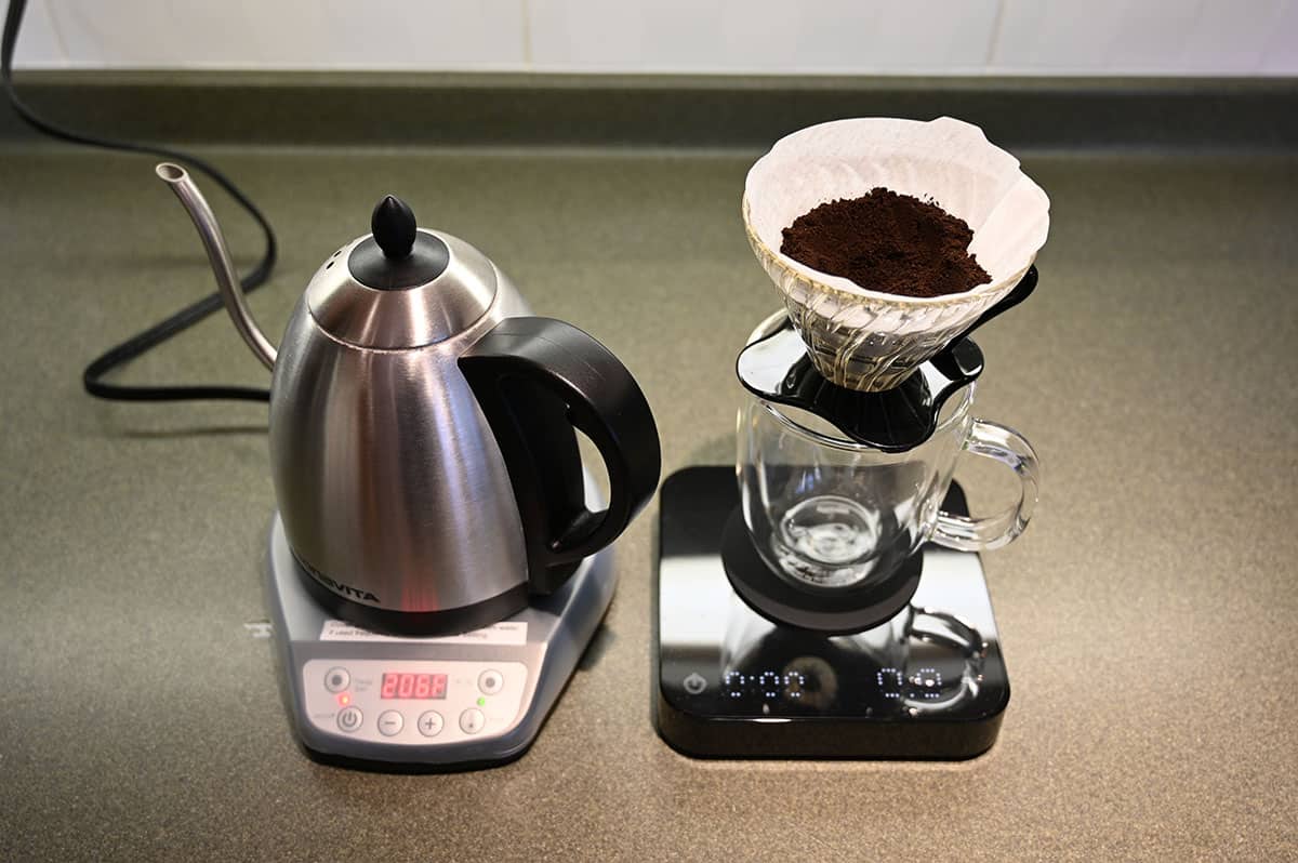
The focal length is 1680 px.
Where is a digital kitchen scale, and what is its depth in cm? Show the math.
Pixel: (816, 669)
Opposite edges: (654, 612), (1007, 703)
Apparent size = sqrt((1007 - 654)^2 + (703 - 612)^2) = 365 px
True size: about 16.8 cm
Distance from the camera = focal length * true size / apparent size = 1680 * 16.8 / 365 = 77.3 cm
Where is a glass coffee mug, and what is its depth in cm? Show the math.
Pixel: (865, 492)
Opposite edges: (741, 498), (1037, 485)
Apparent size = sqrt((1037 - 741)^2 + (498 - 485)^2) = 296 px
True size: about 14.3 cm
Distance from the camera = focal length * true size / apparent size = 1680 * 14.3 / 296 = 81.2 cm
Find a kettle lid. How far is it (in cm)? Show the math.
Pixel: (401, 284)
Opposite edges: (306, 294), (499, 273)
Apparent size = sqrt((499 - 306)^2 + (294 - 273)^2) = 194 px
True size: about 8.0 cm
Distance from the camera = focal length * true size / apparent size = 1680 * 8.0 / 194 = 69.3 cm
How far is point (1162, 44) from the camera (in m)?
1.09
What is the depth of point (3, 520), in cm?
87.0
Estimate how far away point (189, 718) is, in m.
0.78
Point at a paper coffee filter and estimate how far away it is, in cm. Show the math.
Pixel: (900, 167)
Opposite edges: (780, 288), (1021, 171)
Apparent size = sqrt((1021 - 780)^2 + (288 - 171)^2) = 268 px
True size: about 11.3 cm
Distance from the camera = focal length * true size / apparent size = 1680 * 11.3 / 268 = 70.8 cm
